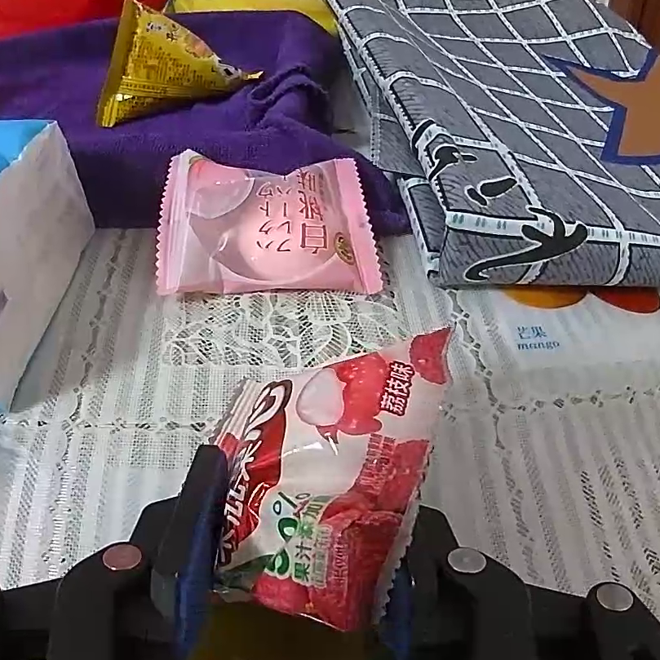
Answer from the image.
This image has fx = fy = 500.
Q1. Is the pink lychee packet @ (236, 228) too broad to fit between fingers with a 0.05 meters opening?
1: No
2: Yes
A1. 1

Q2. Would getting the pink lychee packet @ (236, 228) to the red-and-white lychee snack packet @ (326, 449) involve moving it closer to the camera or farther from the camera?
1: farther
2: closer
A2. 2

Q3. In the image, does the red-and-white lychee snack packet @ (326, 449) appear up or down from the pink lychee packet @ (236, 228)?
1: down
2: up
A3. 1

